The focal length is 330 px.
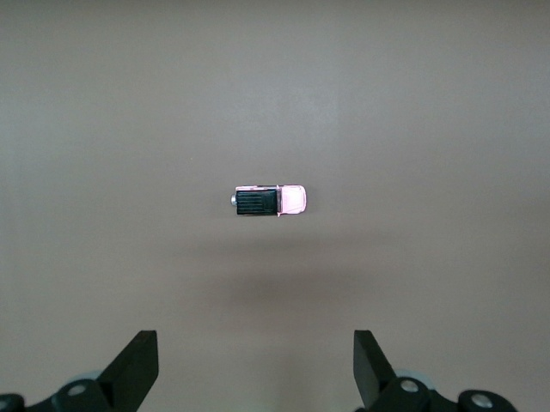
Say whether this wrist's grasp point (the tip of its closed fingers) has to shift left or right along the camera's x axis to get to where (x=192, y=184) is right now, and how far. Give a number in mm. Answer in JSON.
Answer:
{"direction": "left", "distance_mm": 150}

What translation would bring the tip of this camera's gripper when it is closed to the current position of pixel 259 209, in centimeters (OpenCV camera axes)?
(-2.2, -6.2, 41.7)

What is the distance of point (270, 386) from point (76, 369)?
40.5 cm

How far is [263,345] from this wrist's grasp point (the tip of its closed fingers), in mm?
541

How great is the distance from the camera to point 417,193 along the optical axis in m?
0.607

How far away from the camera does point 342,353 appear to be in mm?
658

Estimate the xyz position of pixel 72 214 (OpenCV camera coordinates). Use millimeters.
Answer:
(-398, 9, 641)

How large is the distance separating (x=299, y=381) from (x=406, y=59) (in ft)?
2.108

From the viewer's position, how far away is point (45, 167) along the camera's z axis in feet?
2.067

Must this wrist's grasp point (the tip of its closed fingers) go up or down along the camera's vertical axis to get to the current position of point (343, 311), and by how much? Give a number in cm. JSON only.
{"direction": "down", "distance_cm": 13.5}

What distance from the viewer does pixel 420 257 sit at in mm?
624

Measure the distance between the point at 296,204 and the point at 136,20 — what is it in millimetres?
434

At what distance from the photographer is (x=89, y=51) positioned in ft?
1.954

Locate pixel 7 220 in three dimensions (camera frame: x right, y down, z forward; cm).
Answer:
(-53.1, 2.0, 64.8)

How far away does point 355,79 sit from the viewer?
1.911ft

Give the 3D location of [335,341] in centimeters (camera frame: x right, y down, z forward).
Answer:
(11.4, 25.9, 65.5)

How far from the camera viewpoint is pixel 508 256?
2.021ft

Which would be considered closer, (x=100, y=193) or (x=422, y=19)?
(x=422, y=19)

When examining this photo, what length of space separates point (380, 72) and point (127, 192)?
0.511m

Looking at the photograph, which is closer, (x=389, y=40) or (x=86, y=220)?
(x=389, y=40)

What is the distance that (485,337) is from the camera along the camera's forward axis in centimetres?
64.0

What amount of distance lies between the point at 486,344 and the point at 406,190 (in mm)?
345

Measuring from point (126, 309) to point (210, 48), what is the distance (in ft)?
1.723

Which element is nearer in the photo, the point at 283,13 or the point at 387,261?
the point at 283,13

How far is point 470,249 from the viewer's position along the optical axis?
2.024 feet
